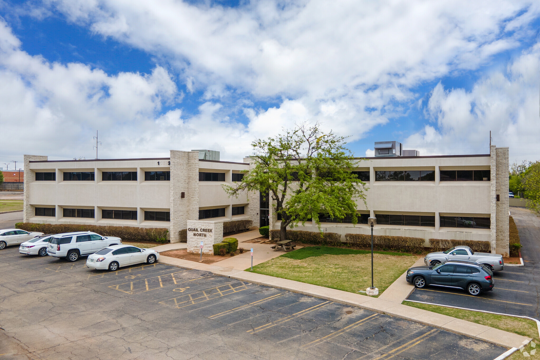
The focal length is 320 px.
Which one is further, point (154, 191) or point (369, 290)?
point (154, 191)

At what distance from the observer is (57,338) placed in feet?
35.2

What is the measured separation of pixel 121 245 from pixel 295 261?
466 inches

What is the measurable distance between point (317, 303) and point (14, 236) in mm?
27906

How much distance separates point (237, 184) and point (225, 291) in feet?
69.9

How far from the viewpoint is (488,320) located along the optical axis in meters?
12.2

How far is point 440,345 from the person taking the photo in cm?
1034

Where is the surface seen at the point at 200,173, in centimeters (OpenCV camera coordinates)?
(-702, -69, 3234)

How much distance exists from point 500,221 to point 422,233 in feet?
17.8

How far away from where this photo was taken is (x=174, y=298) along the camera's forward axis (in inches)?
582

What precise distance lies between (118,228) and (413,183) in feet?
88.8

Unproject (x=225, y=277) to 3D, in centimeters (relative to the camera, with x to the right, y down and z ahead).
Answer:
(-261, 566, 1867)

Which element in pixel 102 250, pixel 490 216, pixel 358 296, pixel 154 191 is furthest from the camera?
pixel 154 191

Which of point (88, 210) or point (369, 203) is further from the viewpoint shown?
point (88, 210)

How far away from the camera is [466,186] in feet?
82.0

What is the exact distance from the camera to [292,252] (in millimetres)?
25156

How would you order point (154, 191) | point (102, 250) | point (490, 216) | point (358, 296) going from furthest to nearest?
point (154, 191)
point (490, 216)
point (102, 250)
point (358, 296)

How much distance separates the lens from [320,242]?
29.1 metres

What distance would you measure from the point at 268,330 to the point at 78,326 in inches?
273

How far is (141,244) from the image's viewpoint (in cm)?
2811

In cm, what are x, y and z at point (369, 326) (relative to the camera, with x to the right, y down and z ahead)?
(368, 540, 1183)

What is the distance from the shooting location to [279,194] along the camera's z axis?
29.7 m

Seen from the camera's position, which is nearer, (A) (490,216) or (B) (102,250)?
(B) (102,250)
